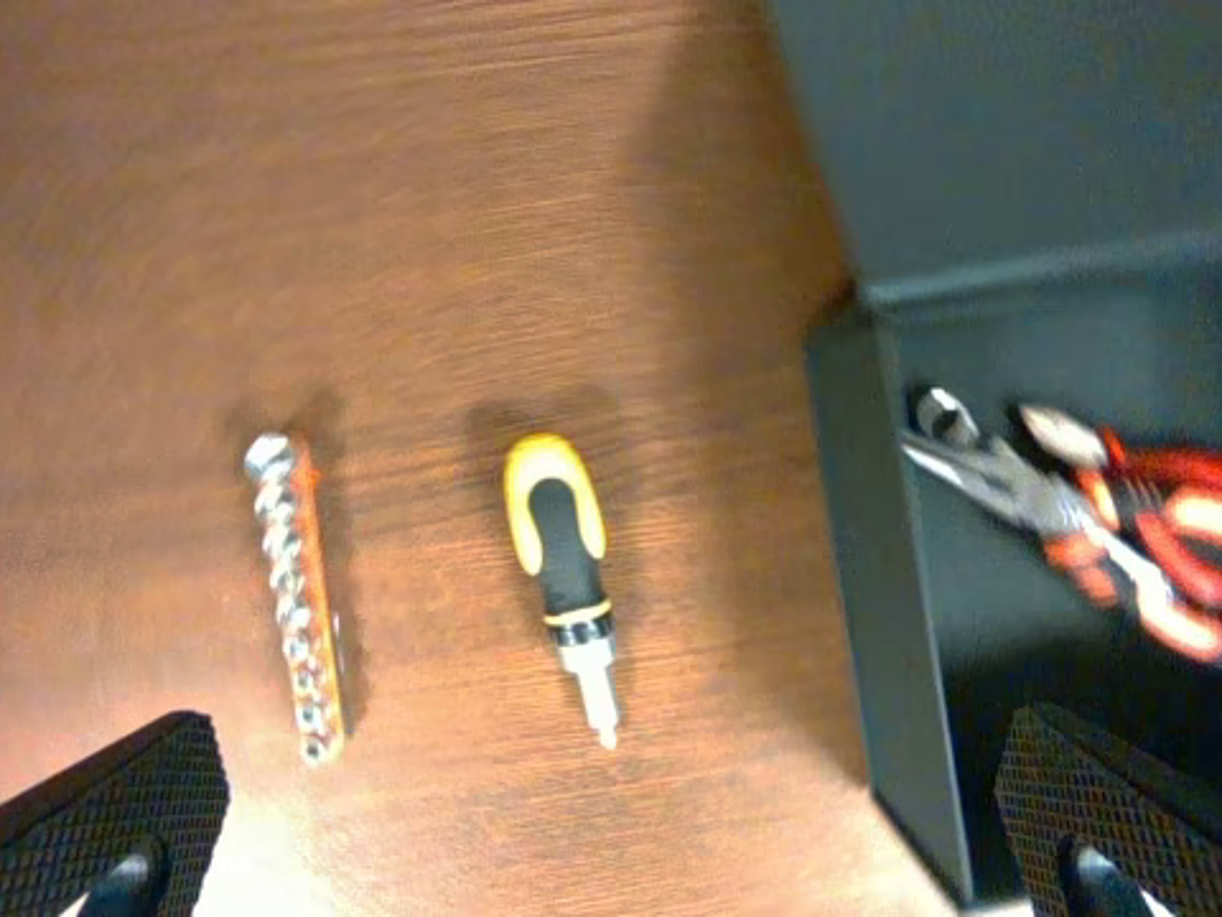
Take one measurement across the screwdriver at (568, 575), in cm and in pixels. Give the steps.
Physical span ≈ 12.3 cm
Endpoints: (534, 437), (612, 748)
Span in the image = √((612 − 534)² + (748 − 437)²) = 321 px
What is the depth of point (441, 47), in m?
0.310
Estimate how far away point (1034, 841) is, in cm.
8.9
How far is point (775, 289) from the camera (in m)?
0.315
